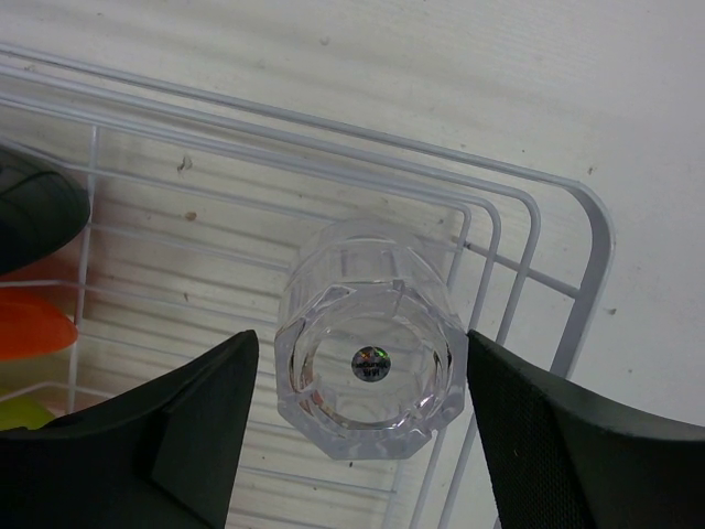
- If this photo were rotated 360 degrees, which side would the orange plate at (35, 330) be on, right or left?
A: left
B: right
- A
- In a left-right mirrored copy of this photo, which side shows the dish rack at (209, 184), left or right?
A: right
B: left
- A
